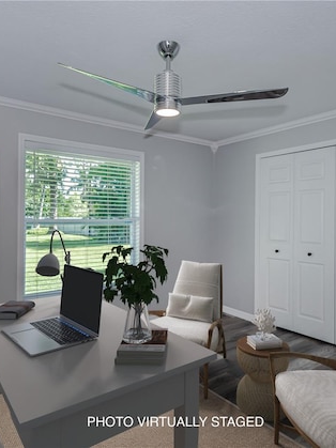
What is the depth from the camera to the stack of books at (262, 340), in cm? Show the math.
Edge pixels: (246, 342), (282, 340)
Actual span across the line of sight ~ 26.5 cm
Apparent span = sqrt((282 - 246)**2 + (342 - 340)**2) = 36 px
Focal length ~ 330 px
Depth = focal length * actual span / apparent span = 330 * 26.5 / 36 = 242.9 cm
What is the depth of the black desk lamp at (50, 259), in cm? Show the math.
Edge pixels: (60, 230), (39, 275)
Actual span across the line of sight ~ 31.0 cm
Apparent span = sqrt((60 - 39)**2 + (275 - 230)**2) = 50 px
Depth = focal length * actual span / apparent span = 330 * 31.0 / 50 = 204.6 cm
